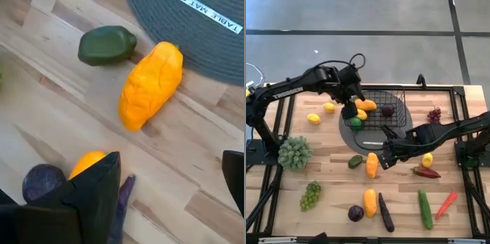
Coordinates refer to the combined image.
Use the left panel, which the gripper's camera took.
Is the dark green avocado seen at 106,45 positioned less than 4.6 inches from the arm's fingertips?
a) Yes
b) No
b
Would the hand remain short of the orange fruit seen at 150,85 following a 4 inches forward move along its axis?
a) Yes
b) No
a
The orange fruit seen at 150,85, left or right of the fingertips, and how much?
Left 0.6 inches
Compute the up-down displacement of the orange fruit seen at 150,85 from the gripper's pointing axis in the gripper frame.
Up 0.3 inches
